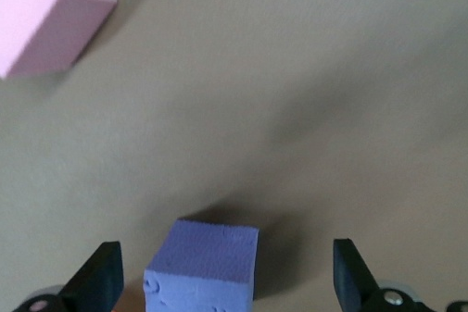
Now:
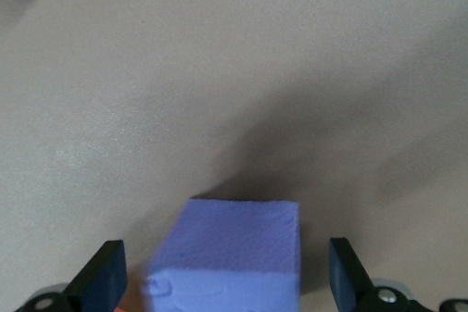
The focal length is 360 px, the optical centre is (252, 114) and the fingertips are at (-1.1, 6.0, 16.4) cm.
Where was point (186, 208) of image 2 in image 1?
[174, 228]
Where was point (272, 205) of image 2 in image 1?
[239, 229]
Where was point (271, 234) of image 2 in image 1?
[234, 253]
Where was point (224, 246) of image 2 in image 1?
[199, 260]
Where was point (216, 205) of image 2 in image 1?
[197, 227]
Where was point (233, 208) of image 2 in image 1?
[209, 230]
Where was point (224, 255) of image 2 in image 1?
[198, 266]
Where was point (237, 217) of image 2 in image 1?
[211, 237]
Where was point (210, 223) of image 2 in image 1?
[191, 241]
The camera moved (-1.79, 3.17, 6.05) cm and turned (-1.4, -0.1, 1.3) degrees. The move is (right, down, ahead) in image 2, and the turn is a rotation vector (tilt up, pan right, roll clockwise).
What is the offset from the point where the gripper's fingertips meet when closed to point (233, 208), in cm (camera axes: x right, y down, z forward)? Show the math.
Match in image 1: (209, 230)
Lens distortion: small
With the camera's turn undone = (209, 230) rotated by (1.4, 0.1, -1.3) degrees = (212, 221)
Parallax in x = 212 − 233 = -21 px
Pixels from centre = 212 − 252 = -40 px
Depth = (focal length × move right − pixels from centre × move ahead) / parallax = (360 × (-1.79) − (-40) × 6.05) / (-21) = (-644.4 − (-242)) / (-21) = -402.4 / (-21) = 19.2 cm
Right of the camera = (x − centre x) × depth / focal length = (233 − 252) × 19.2 / 360 = -1.0 cm
Down from the camera = (y − centre y) × depth / focal length = (208 − 114) × 19.2 / 360 = 5.0 cm
Offset = (right, down, depth) − fingertips = (-1.0, 5.0, 19.2) − (-1.1, 6.0, 16.4) = (0.1, -1.0, 2.8) cm
Between the fingers? no
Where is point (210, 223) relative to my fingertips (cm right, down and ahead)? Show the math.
Match in image 1: (191, 241)
Lens distortion: too large to triangulate
Depth ≈ 16.6 cm
Right of the camera = (x − centre x) × depth / focal length = (210 − 252) × 16.6 / 360 = -1.9 cm
Down from the camera = (y − centre y) × depth / focal length = (223 − 114) × 16.6 / 360 = 5.0 cm
Offset = (right, down, depth) − fingertips = (-1.9, 5.0, 16.6) − (-1.1, 6.0, 16.4) = (-0.8, -1.0, 0.2) cm
Between the fingers? yes
